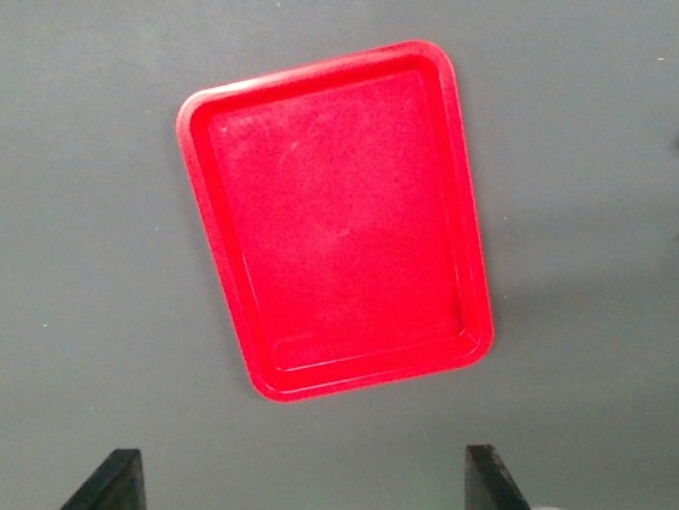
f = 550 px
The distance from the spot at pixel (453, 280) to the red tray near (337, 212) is 14.5 cm.
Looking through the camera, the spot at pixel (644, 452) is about 64.3 cm away.
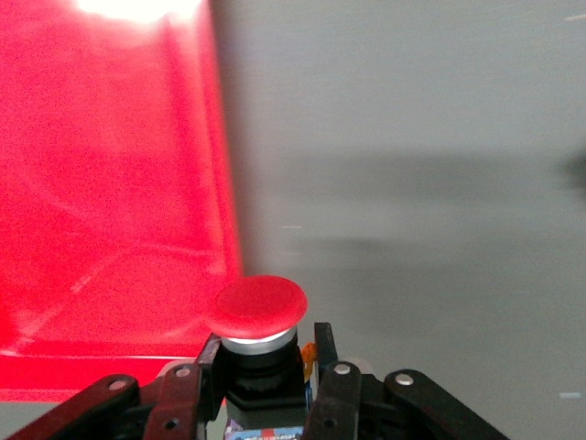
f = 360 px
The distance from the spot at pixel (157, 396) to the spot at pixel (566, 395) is 33.6 cm.
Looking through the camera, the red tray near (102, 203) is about 25.7 cm away.
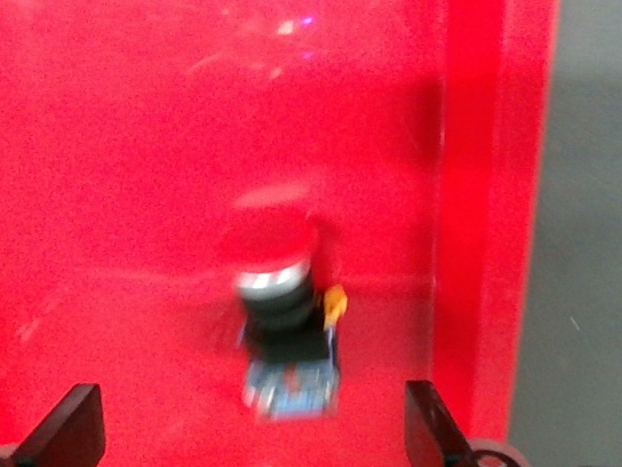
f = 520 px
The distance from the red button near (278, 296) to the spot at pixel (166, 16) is 10.2 cm.
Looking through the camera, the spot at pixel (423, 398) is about 13.9 cm away.
